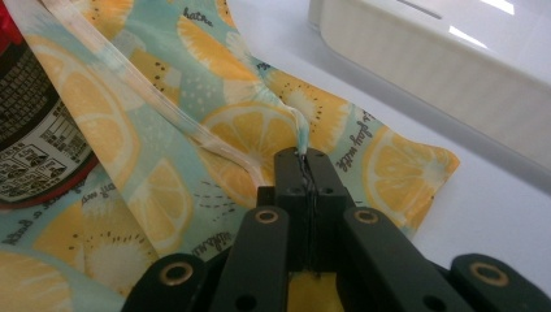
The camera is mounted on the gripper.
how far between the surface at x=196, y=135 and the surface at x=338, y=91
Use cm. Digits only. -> 8.4
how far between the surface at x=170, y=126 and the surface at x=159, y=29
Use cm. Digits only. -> 4.0
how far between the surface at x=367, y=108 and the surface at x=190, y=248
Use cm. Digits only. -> 10.8
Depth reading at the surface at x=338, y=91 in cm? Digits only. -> 15.0
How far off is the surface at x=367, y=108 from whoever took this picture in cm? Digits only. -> 14.4
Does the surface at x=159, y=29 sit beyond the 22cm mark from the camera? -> No.
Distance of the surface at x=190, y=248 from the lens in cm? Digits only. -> 8.4
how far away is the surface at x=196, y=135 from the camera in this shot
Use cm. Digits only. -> 9.8
